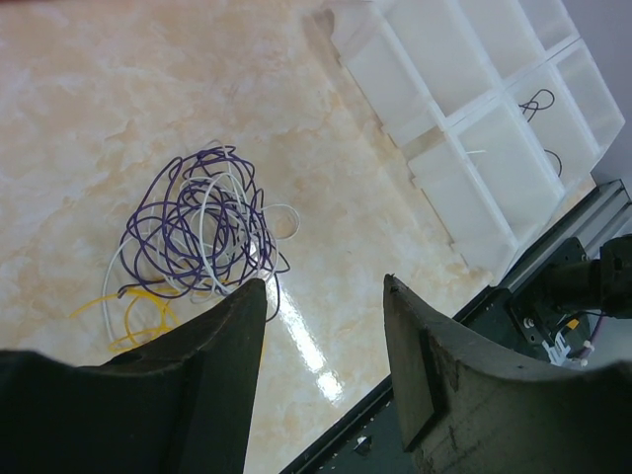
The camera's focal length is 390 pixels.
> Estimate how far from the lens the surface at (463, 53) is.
About 43.1 cm
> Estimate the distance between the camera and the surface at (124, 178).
About 30.5 cm
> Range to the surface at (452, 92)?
About 46.6 cm
